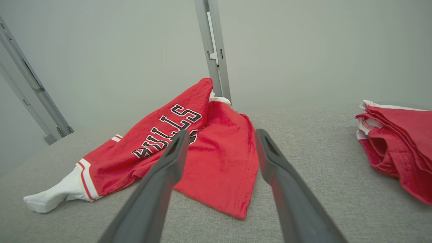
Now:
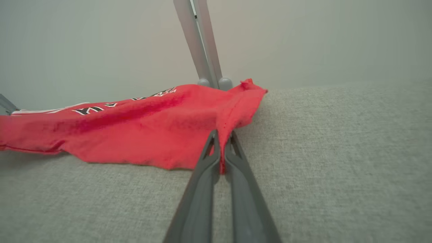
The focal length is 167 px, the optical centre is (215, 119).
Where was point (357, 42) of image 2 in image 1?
[318, 87]
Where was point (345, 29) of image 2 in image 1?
[310, 80]
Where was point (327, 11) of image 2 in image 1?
[298, 70]
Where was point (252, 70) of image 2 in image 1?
[255, 102]
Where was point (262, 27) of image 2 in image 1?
[261, 77]
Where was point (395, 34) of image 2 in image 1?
[341, 83]
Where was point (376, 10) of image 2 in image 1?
[326, 70]
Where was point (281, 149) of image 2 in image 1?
[266, 121]
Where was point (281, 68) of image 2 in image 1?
[273, 101]
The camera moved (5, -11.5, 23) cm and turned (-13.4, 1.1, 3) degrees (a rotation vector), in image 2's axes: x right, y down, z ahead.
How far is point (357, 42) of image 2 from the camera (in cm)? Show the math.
Same point in image 1: (318, 87)
Lens distortion: too large to triangulate
Estimated depth ≈ 37.7 cm
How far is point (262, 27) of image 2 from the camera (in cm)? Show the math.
Same point in image 1: (261, 77)
Lens distortion: small
Corrected for the turn = (261, 77) rotated by (13.4, -1.1, -3) degrees = (258, 30)
Disparity in x = 258 − 262 = -4 px, too small to triangulate
Estimated depth ≈ 38.8 cm
